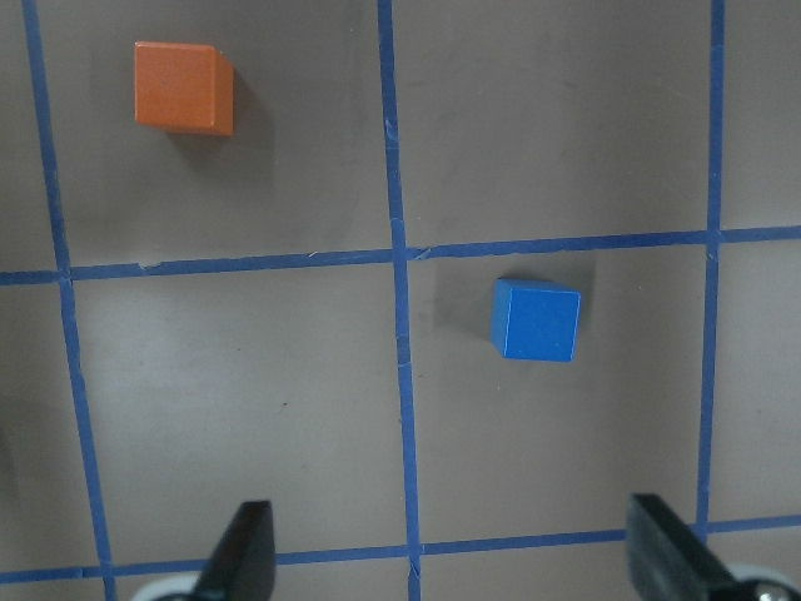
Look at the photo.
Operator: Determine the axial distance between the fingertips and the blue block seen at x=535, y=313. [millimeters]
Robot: approximately 231 millimeters
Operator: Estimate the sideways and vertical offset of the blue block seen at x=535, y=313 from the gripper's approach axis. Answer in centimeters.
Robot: 8 centimeters right; 3 centimeters up
